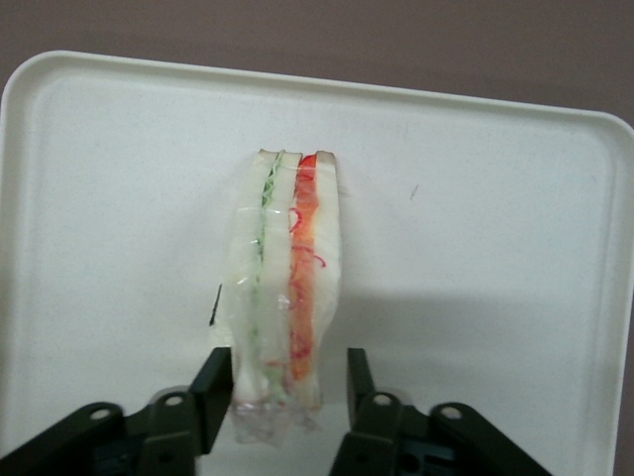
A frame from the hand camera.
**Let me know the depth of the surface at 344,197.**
23.3 centimetres or so.

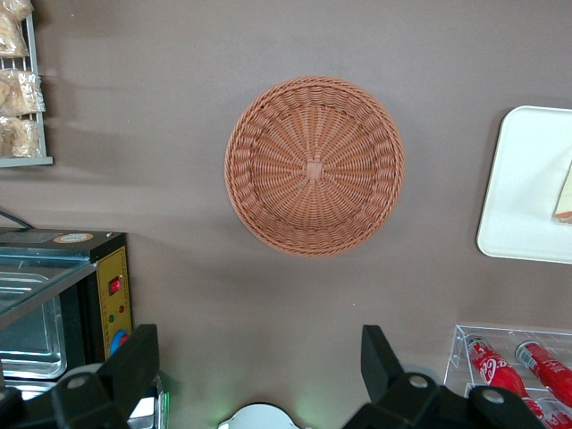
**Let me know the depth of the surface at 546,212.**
61.4 centimetres or so.

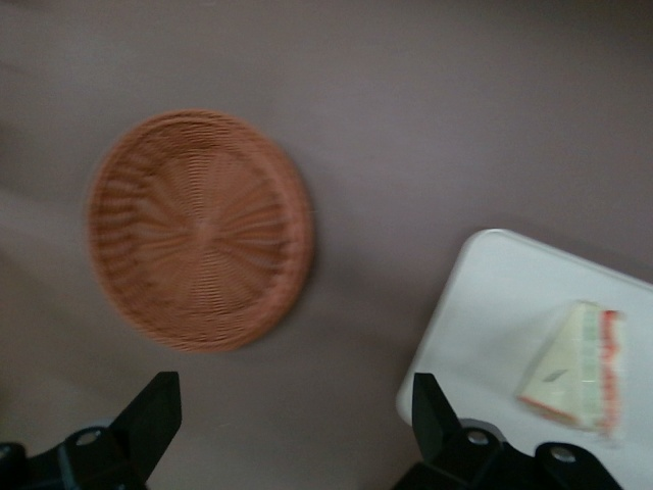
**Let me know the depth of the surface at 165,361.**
56.5 centimetres or so.

